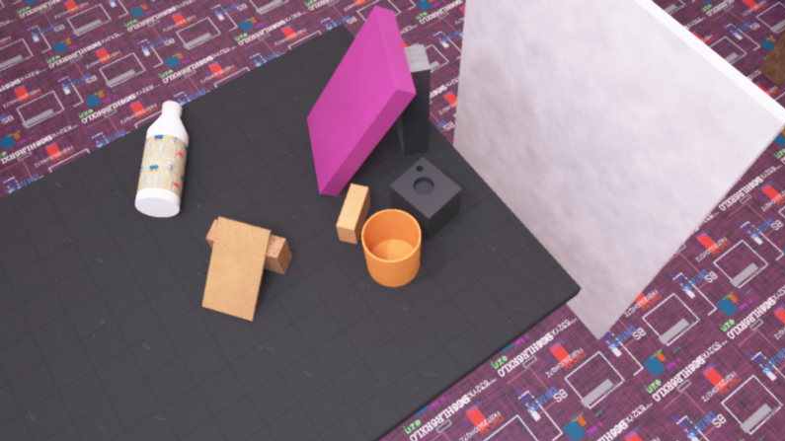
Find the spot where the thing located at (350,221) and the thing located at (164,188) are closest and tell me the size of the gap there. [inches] 9.7 inches
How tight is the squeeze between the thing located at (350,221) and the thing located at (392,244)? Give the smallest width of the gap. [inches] 0.9 inches
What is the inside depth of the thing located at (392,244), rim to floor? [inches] 3.4 inches
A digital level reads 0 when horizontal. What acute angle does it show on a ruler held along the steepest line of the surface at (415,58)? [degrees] 0°
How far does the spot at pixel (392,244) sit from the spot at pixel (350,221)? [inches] 3.0 inches
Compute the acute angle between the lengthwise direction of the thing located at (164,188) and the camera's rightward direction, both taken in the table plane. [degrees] 88°
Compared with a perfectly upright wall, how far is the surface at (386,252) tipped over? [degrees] 90°
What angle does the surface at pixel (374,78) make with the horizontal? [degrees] 59°
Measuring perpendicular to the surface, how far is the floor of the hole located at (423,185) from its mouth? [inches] 0.5 inches
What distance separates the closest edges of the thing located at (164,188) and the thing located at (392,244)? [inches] 11.6 inches
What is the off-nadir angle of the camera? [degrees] 28°
